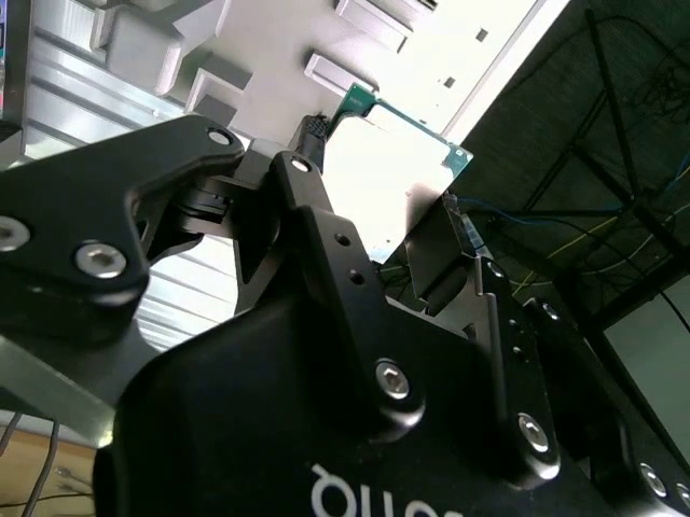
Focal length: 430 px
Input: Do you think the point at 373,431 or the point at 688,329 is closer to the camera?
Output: the point at 373,431
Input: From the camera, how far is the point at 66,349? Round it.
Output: about 0.06 m
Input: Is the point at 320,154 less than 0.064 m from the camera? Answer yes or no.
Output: no
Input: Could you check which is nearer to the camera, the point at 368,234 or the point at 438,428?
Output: the point at 438,428
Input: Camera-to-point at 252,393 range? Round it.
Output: about 0.06 m
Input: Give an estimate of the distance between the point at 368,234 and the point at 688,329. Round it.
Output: about 1.25 m
